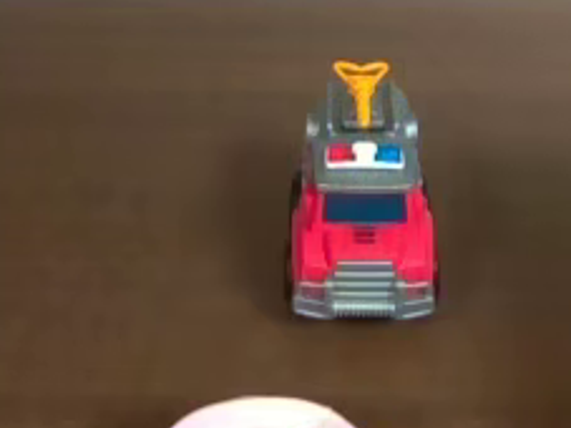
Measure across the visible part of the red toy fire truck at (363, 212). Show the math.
Real size ~ 10.8 cm
Edges: (363, 64), (363, 315)
Apparent size = 315 - 64 = 251 px
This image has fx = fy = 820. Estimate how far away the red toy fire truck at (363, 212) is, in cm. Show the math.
Distance from the camera = focal length * real size / apparent size = 820 * 10.8 / 251 = 35.3 cm
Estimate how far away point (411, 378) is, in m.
0.32
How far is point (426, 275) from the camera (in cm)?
32.7
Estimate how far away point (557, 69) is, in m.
0.53
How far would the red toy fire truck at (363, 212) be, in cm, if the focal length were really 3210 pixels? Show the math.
Distance from the camera = focal length * real size / apparent size = 3210 * 10.8 / 251 = 138.1 cm
